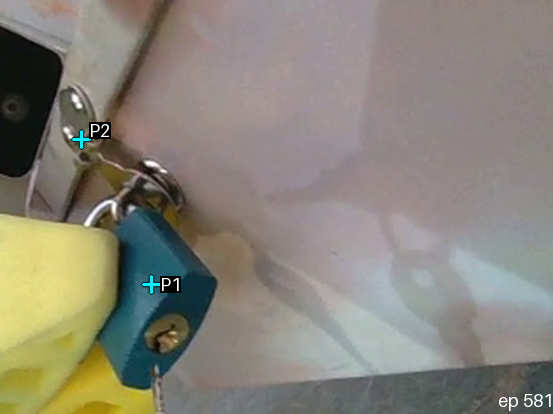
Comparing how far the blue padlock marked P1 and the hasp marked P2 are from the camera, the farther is the hasp.
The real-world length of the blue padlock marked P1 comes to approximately 29 mm.
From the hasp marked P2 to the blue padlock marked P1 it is 40 mm.
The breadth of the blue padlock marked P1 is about 17 mm.
